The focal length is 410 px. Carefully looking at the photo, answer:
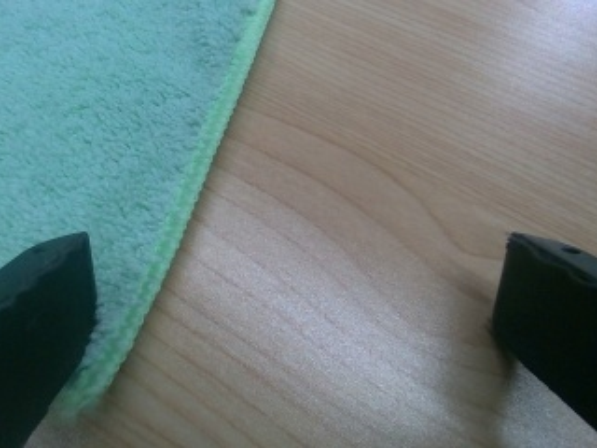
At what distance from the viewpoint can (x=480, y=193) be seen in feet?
0.388

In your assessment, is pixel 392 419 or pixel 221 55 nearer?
pixel 392 419

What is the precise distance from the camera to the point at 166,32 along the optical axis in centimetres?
12.4

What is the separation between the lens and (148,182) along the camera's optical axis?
0.096 meters

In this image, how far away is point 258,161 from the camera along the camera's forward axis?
0.117 metres

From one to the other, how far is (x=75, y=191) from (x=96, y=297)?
0.029 m

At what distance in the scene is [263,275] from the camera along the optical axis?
0.103 metres

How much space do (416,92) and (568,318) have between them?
8.4 centimetres

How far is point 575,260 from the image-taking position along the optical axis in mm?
74

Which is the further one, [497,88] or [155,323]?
[497,88]

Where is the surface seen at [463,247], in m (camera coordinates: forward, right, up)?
(0.111, 0.043, -0.006)

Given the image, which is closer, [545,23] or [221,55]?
[221,55]

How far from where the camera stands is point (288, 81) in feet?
0.432

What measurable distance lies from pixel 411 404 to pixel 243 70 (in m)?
0.103

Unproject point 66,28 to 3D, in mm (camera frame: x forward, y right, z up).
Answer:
(122, -74, 62)

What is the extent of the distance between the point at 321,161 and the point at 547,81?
0.081 meters

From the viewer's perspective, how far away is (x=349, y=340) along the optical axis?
3.87 inches

